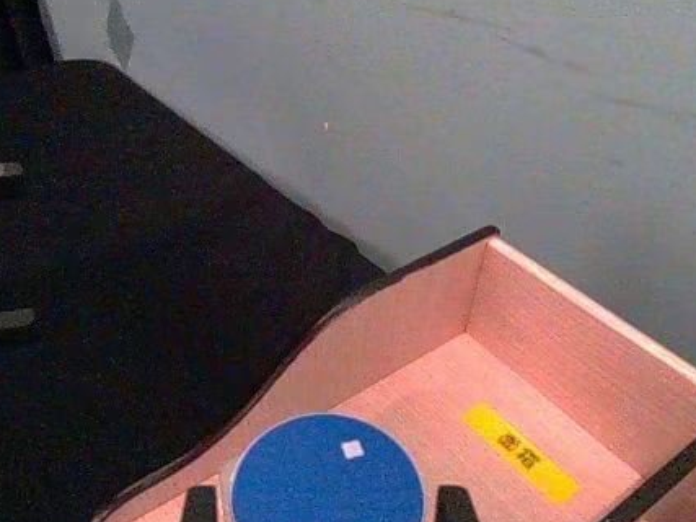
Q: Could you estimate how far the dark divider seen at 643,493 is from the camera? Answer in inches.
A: 7.3 in
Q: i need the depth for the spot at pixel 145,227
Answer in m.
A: 0.491 m
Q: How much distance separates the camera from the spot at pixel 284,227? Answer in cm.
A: 49.7 cm
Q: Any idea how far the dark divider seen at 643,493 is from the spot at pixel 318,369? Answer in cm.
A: 11.3 cm
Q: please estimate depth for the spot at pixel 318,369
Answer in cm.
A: 24.1 cm
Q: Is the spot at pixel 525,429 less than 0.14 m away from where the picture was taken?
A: no
